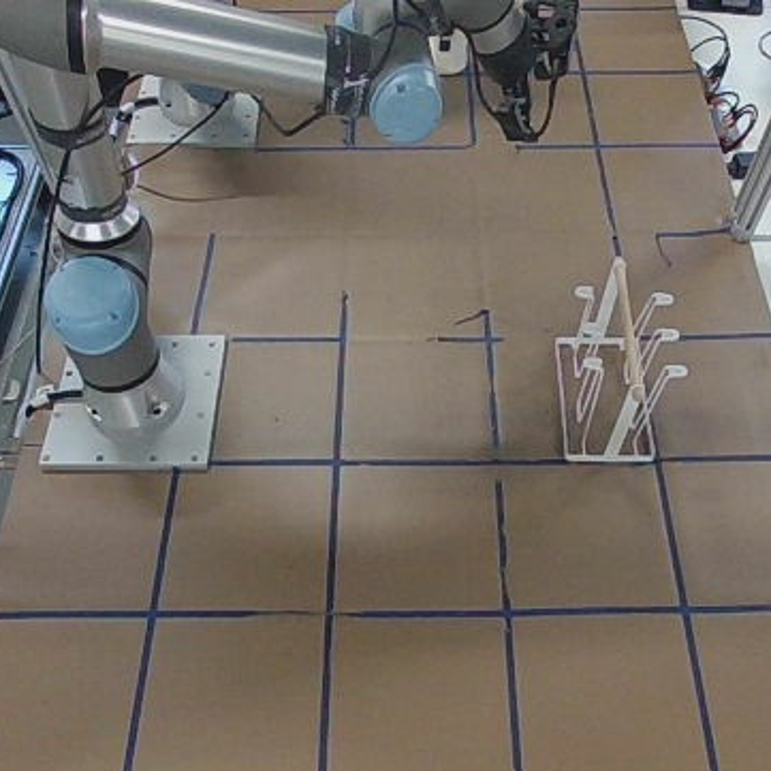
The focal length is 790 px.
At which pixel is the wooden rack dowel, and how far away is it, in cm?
(635, 391), 103.1 cm
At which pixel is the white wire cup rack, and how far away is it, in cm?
(607, 398), 122.3 cm
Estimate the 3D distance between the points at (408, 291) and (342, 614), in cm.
59.5
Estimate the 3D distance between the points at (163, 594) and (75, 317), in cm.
38.3
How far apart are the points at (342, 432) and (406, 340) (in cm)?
20.8
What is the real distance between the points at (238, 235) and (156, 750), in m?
0.900
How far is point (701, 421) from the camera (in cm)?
121.2
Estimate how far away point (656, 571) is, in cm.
108.7
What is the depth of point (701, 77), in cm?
167.4
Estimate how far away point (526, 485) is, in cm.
115.6
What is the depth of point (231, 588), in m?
1.083
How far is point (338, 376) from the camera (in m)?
1.259
